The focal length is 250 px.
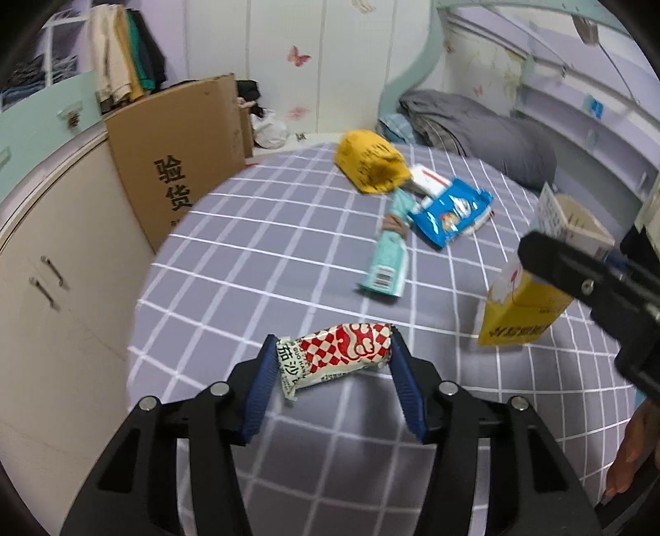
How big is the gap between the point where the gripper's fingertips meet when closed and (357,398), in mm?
36

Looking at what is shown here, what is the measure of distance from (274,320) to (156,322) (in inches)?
3.59

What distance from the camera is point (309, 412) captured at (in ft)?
0.396

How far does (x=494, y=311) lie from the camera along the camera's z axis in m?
0.122

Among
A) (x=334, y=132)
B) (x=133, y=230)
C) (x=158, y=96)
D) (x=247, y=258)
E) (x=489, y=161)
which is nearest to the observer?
(x=247, y=258)

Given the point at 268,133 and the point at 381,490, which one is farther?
the point at 268,133

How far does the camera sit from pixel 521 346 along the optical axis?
0.145 metres

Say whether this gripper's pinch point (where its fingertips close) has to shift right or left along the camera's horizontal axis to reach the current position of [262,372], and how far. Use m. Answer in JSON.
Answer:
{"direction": "left", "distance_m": 0.027}

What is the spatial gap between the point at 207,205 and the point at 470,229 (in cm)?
28.1

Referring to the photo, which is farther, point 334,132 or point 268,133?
point 334,132

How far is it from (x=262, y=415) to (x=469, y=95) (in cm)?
199.2

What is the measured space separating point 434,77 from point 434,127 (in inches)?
24.85

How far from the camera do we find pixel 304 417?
118mm

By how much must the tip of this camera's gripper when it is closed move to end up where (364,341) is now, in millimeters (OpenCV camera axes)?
(15, -4, -17)

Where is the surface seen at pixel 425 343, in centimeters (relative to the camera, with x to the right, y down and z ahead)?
(5.9, 4.3, 15.0)

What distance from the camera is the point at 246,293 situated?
0.564 feet

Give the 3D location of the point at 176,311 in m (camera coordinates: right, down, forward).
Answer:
(-0.112, 0.026, 0.157)

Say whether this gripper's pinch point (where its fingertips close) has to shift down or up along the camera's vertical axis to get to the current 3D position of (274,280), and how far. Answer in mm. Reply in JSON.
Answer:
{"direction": "up", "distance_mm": 31}

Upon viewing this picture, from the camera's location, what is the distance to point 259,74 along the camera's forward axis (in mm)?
1019

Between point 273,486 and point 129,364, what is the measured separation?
123 mm

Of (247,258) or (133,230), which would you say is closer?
(247,258)

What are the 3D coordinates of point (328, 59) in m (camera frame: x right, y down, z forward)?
(-0.021, -1.195, 1.026)

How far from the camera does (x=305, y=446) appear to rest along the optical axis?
4.23 inches

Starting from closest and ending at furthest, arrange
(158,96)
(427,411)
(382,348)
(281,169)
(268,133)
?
(427,411) < (382,348) < (281,169) < (158,96) < (268,133)

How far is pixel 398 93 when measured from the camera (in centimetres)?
120.9

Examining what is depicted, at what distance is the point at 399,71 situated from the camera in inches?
43.95

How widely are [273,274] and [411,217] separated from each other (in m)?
0.137
